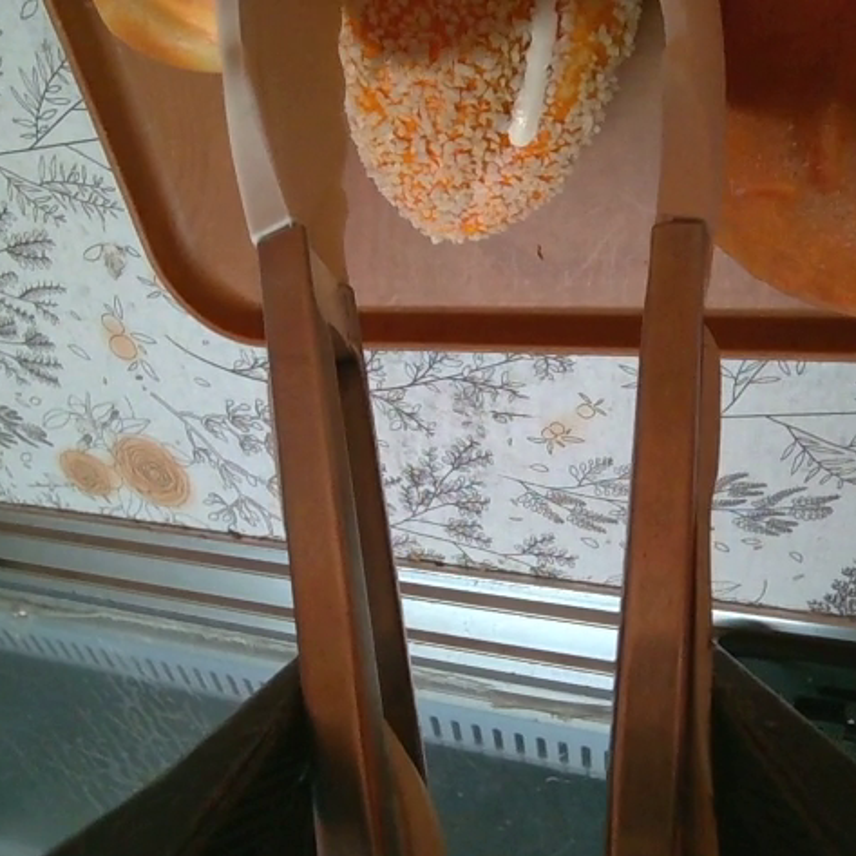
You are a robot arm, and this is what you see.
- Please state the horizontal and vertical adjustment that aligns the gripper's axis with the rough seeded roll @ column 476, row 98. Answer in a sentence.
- The in-plane displacement from the gripper axis to the rough seeded roll @ column 476, row 98 amounts to 0.5 cm left and 7.0 cm up.
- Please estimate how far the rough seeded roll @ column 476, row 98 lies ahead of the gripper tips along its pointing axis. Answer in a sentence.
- The approach depth from the fingertips to the rough seeded roll @ column 476, row 98 is about 7.0 cm.
